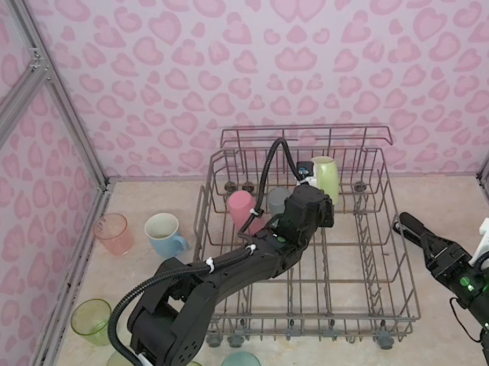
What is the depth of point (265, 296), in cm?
97.5
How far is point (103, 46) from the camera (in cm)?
95.0
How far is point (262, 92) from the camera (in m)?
1.053
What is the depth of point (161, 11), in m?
0.890
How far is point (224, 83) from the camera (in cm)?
102.5
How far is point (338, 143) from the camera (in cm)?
118.7
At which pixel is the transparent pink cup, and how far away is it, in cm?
(118, 234), 99.1 cm
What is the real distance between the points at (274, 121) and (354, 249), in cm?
41.4
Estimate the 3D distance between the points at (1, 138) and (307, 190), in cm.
59.8
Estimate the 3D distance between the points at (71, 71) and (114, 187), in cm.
36.0
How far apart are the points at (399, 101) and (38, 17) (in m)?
0.887
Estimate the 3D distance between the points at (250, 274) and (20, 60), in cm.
72.8
